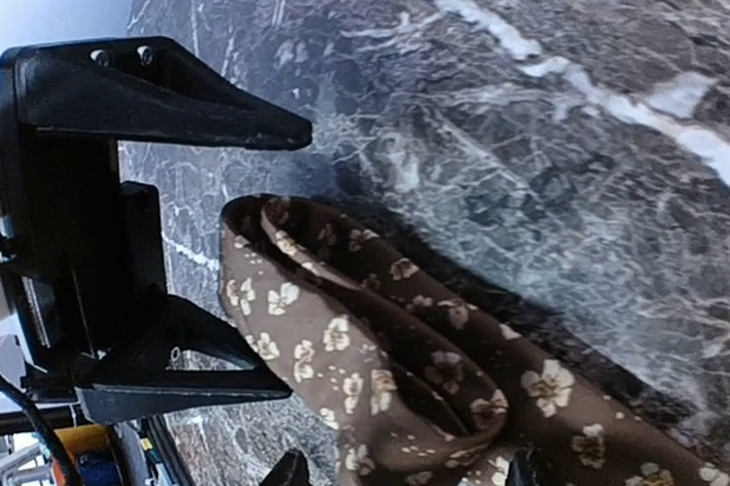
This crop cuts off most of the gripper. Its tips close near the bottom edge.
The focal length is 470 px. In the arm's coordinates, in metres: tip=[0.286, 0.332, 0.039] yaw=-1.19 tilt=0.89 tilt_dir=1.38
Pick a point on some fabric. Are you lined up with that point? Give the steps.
Fabric: at (431, 391)
Going straight down, the gripper lands at: (409, 474)
Offset right in the image ≈ -0.001 m
Offset up in the image ≈ 0.018 m
Image right, in the arm's axes = (cos(yaw), sin(yaw)) = (cos(-1.19), sin(-1.19)) = (0.372, -0.928)
Image up, in the arm's axes = (-sin(yaw), cos(yaw)) = (0.928, 0.372)
Move = offset right * image right + offset up * image up = -0.001 * (0.372, -0.928) + 0.018 * (0.928, 0.372) = (0.016, 0.008) m
Goal = tip + move = (0.286, 0.332) + (0.016, 0.008) = (0.302, 0.340) m
Length of the move = sqrt(0.016^2 + 0.008^2) = 0.018 m
Lined up (within 0.02 m)? 0.018 < 0.02, so yes
